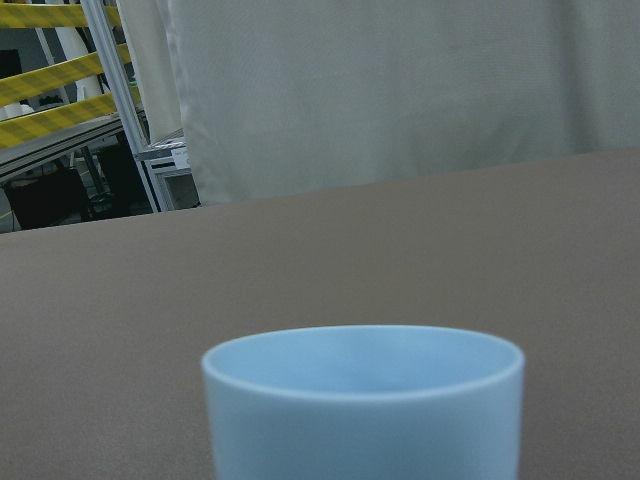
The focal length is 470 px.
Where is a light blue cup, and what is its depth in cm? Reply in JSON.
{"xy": [376, 402], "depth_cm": 14.0}
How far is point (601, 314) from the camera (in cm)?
23.7
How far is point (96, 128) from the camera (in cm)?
194.0
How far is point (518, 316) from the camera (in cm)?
24.8
